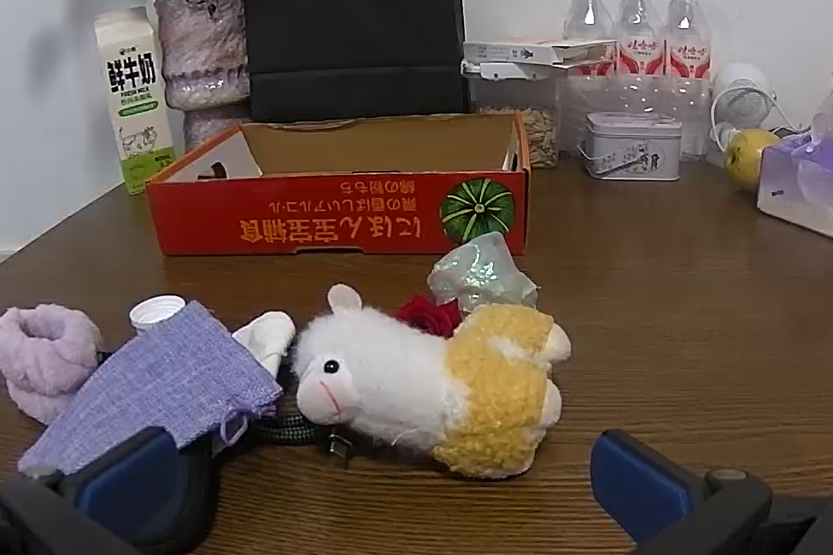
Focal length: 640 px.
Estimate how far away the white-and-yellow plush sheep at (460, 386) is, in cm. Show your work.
True size ≈ 12.1 cm
Edge pixels: (292, 364), (562, 400)
Size in the image = √((562 - 292)² + (400 - 364)²) = 272 px
Distance = focal length × true size / size in the image = 640 × 12.1 / 272 = 28.5 cm
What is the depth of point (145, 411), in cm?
28.4
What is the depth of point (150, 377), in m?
0.306
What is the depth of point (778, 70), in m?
0.686
